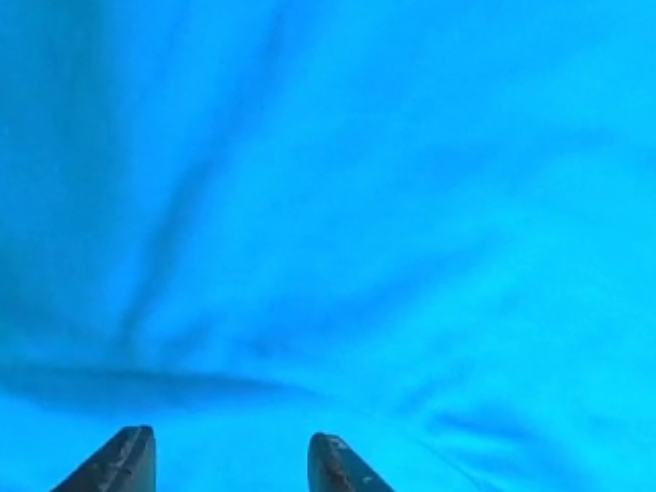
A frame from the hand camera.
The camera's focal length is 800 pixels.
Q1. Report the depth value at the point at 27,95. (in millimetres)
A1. Approximately 160 millimetres

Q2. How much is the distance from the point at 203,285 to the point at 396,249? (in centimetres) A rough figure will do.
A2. Approximately 5 centimetres

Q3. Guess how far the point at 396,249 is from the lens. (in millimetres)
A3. Approximately 209 millimetres

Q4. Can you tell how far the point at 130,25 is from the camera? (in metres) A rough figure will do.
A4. Approximately 0.16 metres

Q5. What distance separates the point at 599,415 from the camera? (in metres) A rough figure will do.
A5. Approximately 0.26 metres

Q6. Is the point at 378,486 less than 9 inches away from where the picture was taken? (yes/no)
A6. Yes

